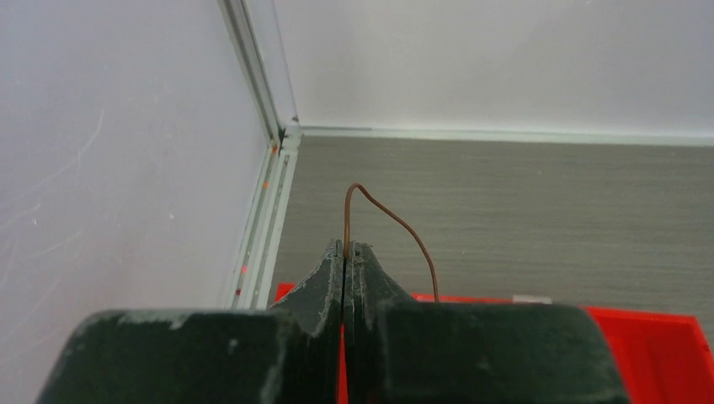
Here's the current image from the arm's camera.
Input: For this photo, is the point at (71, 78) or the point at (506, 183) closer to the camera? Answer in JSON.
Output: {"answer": "point at (71, 78)"}
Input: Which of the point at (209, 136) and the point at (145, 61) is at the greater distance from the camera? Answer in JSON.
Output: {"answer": "point at (209, 136)"}
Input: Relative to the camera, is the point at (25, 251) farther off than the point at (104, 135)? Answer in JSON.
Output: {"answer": false}
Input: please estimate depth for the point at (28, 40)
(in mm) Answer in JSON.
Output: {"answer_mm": 239}
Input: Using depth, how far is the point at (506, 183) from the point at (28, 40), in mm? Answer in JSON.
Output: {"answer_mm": 603}
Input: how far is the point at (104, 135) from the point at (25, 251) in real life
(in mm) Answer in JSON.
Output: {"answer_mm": 110}
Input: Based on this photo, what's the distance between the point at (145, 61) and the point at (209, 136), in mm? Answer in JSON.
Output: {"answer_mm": 144}
